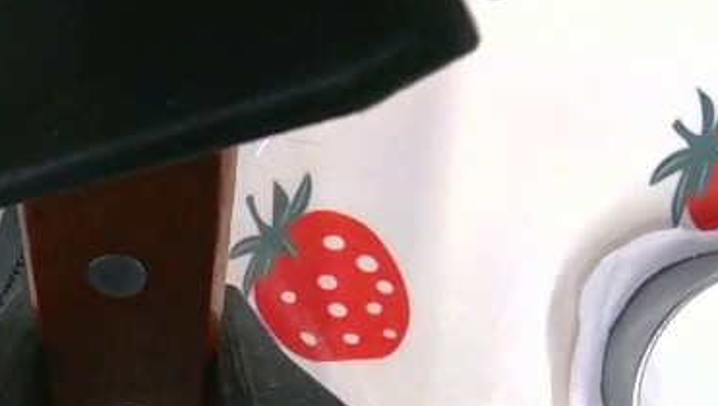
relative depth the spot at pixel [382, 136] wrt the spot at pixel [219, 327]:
15.9 cm.
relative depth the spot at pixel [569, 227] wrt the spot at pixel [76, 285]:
18.4 cm.
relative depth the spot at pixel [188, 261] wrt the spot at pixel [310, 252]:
-18.0 cm.
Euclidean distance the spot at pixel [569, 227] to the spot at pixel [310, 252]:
7.9 cm.
